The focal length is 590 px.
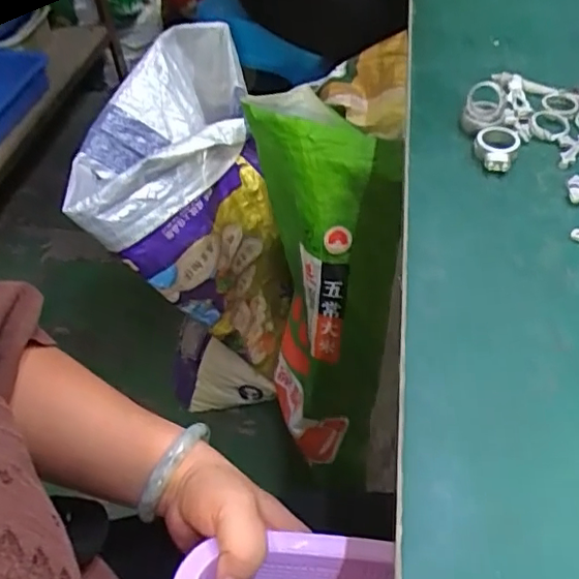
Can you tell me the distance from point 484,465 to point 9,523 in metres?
0.183

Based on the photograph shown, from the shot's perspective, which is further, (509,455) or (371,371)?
(371,371)

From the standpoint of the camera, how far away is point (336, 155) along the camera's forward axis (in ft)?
1.813

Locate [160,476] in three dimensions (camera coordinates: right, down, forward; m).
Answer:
(-0.078, 0.113, 0.358)

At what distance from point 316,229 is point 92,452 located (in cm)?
31.4

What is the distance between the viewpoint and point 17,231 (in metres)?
1.399

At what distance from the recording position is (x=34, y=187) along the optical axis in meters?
1.418

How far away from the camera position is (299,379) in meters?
0.831

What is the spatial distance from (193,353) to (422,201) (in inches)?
28.36

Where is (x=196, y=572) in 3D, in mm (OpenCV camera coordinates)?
(-48, 146, 305)

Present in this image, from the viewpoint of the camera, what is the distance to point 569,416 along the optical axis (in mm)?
254

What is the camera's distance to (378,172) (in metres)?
0.570

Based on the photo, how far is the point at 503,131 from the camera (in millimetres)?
363

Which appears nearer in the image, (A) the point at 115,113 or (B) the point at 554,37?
(B) the point at 554,37

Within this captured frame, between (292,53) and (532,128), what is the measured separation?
25.37 inches

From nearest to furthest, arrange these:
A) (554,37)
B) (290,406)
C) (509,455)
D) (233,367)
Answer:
(509,455)
(554,37)
(290,406)
(233,367)

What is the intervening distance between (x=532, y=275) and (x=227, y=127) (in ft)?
1.708

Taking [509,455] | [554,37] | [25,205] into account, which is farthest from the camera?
[25,205]

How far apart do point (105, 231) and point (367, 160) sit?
0.326 metres

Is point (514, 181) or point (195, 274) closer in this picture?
point (514, 181)

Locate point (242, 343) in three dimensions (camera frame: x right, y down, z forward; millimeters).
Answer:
(-67, 77, 840)

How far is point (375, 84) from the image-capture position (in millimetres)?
722

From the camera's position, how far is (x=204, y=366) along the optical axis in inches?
39.51
